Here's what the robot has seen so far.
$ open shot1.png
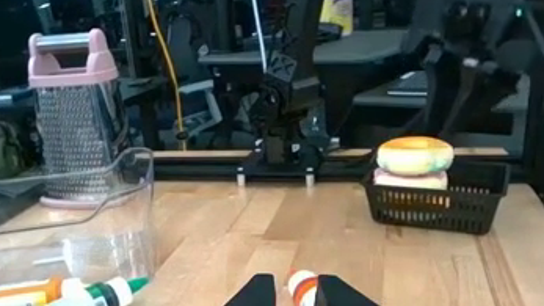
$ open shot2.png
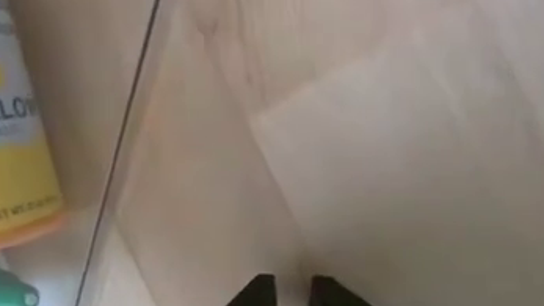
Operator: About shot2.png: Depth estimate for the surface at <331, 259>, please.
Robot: 3.5 inches.
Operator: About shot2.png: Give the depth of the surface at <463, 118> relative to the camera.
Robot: 3.0 inches.
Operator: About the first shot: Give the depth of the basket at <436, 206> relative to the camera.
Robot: 22.6 inches.
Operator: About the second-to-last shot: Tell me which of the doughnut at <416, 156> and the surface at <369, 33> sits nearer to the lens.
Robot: The doughnut at <416, 156>.
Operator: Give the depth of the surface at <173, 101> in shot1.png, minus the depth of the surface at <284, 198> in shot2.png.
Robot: 98.9 inches.
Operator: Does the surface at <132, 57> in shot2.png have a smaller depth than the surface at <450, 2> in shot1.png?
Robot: Yes.
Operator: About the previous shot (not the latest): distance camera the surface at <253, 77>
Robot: 47.2 inches.
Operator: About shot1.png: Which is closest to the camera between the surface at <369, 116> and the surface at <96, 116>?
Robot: The surface at <96, 116>.
